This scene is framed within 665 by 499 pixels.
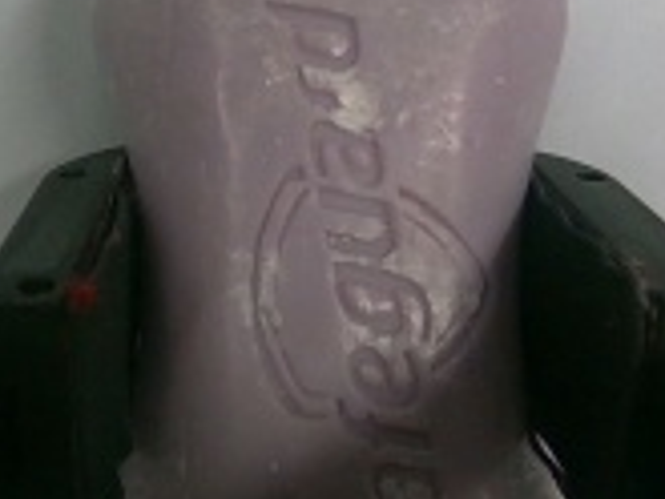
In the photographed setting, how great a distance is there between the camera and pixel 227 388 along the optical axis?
0.257ft

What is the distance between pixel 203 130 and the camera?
0.078m

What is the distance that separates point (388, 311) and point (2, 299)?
33mm

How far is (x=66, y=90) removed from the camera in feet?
0.357

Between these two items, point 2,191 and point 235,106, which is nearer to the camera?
point 235,106

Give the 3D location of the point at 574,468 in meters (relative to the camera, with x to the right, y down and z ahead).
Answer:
(0.022, 0.020, 0.084)

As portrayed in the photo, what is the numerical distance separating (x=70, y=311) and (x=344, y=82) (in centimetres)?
3.1

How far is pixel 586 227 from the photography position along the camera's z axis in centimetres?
8.3

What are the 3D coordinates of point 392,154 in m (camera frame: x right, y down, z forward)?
(0.005, -0.009, 0.079)

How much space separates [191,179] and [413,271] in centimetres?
2.2

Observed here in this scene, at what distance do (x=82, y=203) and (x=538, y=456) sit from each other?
0.051 m

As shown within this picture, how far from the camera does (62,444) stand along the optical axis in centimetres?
7.2

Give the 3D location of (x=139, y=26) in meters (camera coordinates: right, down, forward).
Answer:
(-0.018, -0.021, 0.079)

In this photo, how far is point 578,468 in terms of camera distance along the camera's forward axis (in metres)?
0.084

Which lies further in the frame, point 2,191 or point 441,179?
point 2,191

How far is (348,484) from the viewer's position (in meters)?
0.079

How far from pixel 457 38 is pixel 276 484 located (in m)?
0.043

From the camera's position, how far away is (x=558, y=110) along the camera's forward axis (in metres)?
0.120

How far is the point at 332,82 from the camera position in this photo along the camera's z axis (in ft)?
0.257

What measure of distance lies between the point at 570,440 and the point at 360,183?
0.031m
